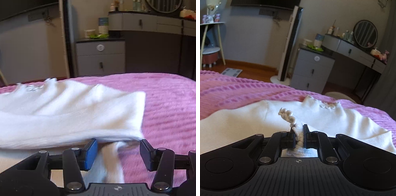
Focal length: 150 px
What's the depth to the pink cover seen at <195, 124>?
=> 0.193 m
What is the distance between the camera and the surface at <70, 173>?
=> 0.066 m
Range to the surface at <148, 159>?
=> 0.096 m
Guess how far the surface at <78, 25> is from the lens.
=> 1.404 m
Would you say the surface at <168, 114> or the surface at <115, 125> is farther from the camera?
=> the surface at <168, 114>
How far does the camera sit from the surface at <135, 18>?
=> 1.045 m
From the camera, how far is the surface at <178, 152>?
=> 0.156 m
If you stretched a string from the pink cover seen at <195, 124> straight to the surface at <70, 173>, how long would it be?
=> 0.210 m
